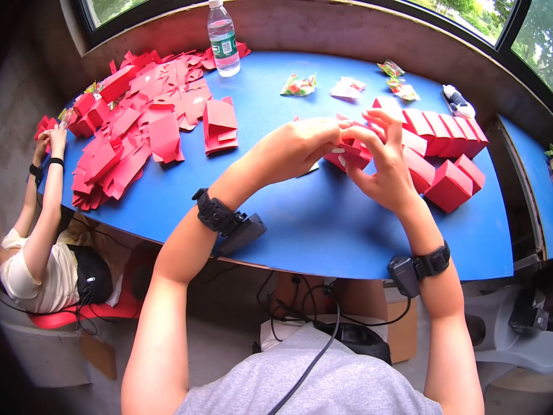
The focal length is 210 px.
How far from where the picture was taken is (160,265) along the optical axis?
10.84 inches

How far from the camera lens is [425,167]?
26.6cm

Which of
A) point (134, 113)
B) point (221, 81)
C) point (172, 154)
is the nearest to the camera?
point (172, 154)

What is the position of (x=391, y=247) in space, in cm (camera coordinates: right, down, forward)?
(18.2, 6.6, 30.0)

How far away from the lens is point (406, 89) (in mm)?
411

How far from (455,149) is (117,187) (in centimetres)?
68.5

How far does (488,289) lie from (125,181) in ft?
6.34

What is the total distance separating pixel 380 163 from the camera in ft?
0.73

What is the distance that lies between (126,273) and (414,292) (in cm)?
96.6

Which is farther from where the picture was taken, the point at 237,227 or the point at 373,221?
the point at 373,221

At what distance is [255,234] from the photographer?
11.25 inches

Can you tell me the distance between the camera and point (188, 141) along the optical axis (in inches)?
15.97

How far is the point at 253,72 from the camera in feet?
1.58

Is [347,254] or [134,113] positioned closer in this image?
[347,254]

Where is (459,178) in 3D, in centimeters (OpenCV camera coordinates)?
(30.1, -4.5, 25.4)

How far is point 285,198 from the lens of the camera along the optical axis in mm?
350

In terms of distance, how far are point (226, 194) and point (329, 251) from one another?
0.562 ft

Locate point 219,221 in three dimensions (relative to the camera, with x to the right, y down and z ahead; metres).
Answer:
(-0.071, 0.018, 0.259)

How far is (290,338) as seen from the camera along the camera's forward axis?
0.42 metres

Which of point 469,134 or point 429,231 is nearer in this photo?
point 429,231

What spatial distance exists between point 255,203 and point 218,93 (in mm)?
309

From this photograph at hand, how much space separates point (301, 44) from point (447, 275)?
26.82 inches

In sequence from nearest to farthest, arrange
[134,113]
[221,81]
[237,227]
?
[237,227] → [134,113] → [221,81]
